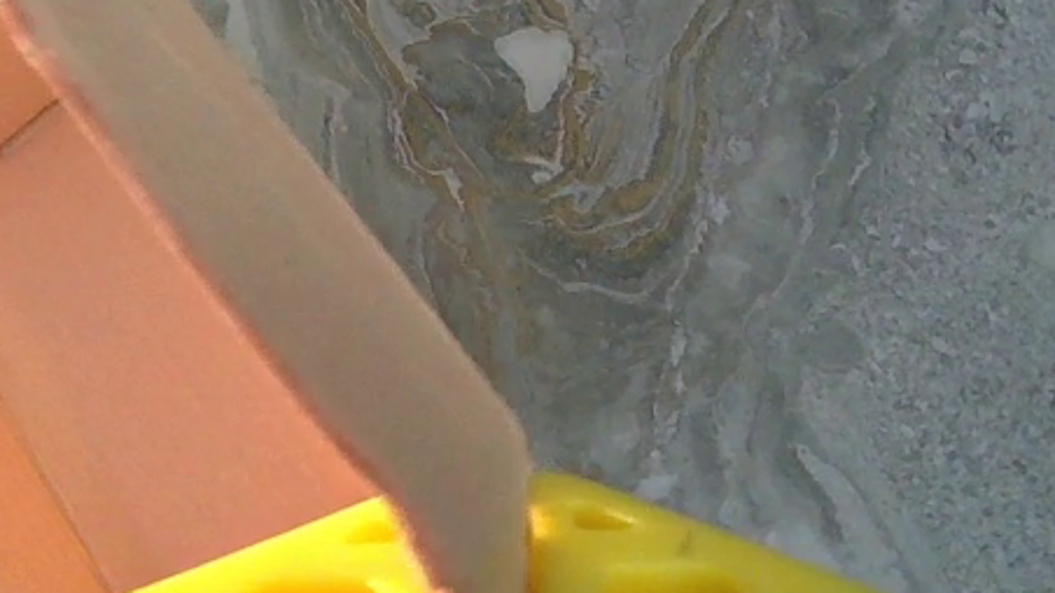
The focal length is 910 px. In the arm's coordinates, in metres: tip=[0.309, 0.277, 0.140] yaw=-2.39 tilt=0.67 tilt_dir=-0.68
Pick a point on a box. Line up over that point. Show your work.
Box: at (117, 349)
Spot straight below the gripper: (491, 521)
Error right in the image ≈ -0.100 m
Error up in the image ≈ 0.024 m
Image right, in the arm's axes = (cos(yaw), sin(yaw)) = (cos(-2.39), sin(-2.39)) = (-0.731, -0.683)
Image up, in the arm's axes = (-sin(yaw), cos(yaw)) = (0.683, -0.731)
Move = error right · image right + error up · image up = -0.100 · (-0.731, -0.683) + 0.024 · (0.683, -0.731) = (0.089, 0.051) m
Goal = tip + move = (0.309, 0.277) + (0.089, 0.051) = (0.398, 0.328) m
Length of the move = √(0.089² + 0.051²) = 0.103 m
Lined up already (within 0.02 m)? 0.103 ≥ 0.02, so no
